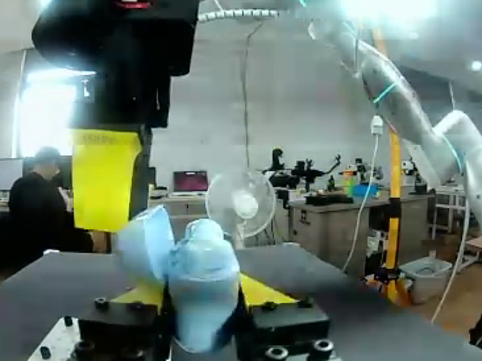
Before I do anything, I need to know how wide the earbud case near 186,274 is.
0.9 in.
